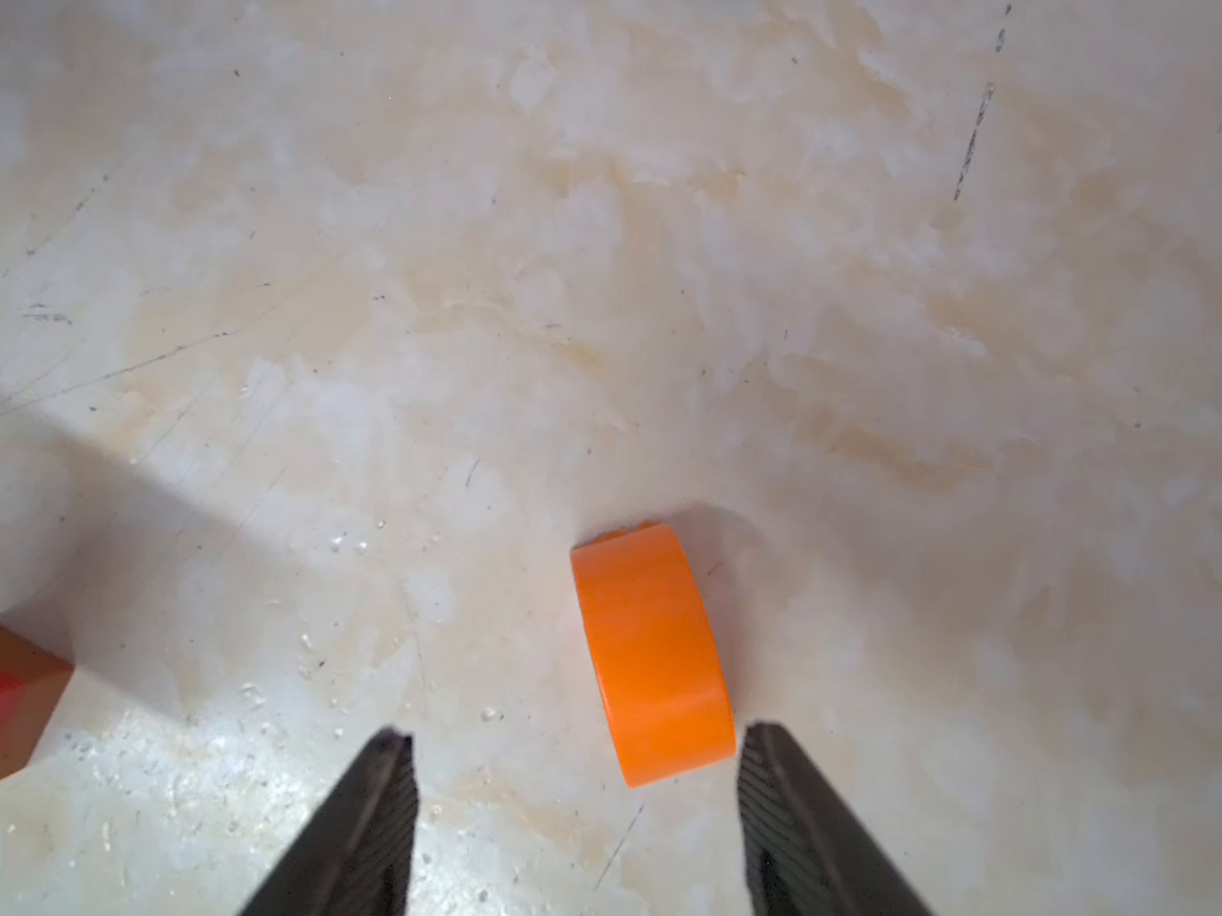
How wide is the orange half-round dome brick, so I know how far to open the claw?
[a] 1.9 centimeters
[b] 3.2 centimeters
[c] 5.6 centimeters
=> [b] 3.2 centimeters
